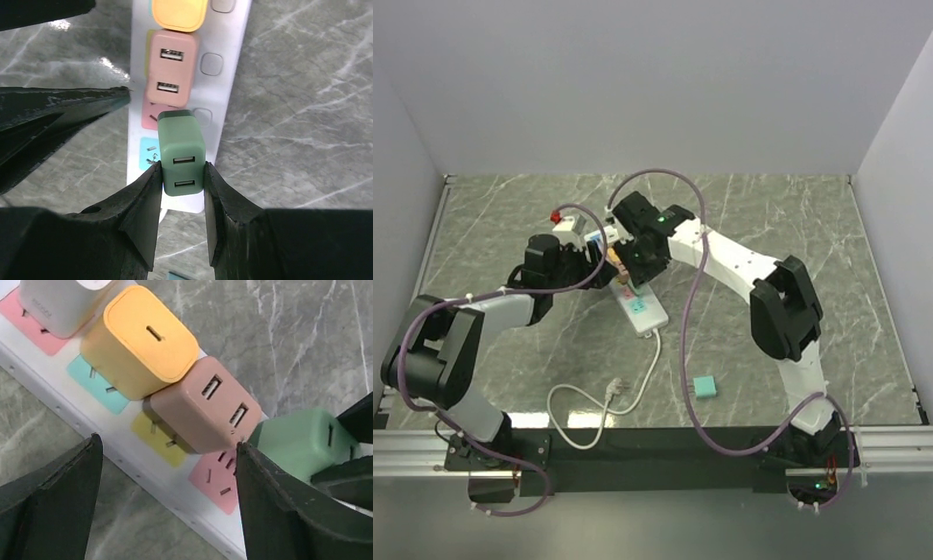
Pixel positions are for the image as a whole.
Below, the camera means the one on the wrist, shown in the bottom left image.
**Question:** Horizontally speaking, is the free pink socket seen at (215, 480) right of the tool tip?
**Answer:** Yes

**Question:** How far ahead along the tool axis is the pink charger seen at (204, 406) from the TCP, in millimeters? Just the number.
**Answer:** 20

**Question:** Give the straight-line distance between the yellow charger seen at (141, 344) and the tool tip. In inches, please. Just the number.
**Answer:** 1.7

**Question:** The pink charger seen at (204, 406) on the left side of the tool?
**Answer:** No

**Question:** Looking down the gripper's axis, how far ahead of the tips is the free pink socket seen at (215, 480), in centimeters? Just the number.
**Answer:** 1.9

